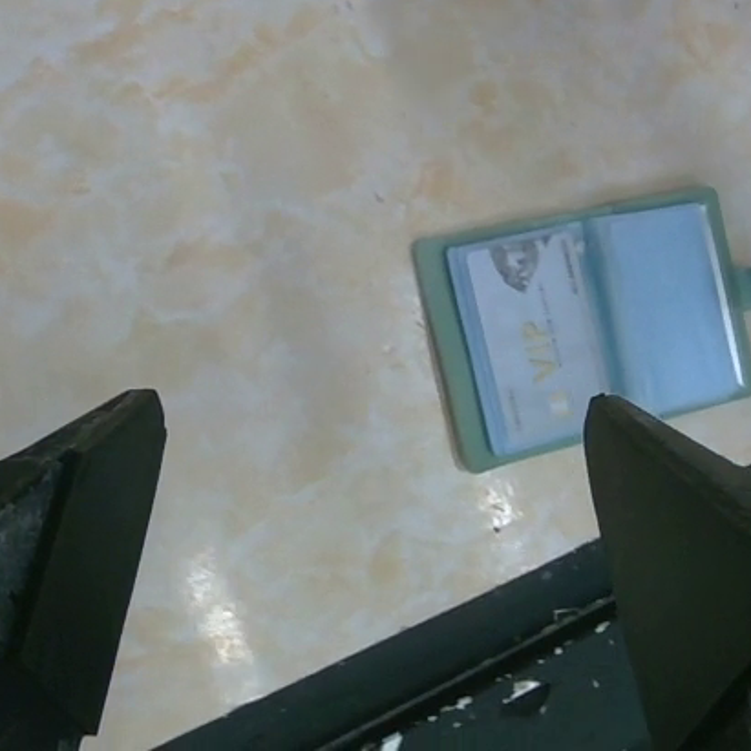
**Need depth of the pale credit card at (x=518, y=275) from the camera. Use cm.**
35.3

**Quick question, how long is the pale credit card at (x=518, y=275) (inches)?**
3.6

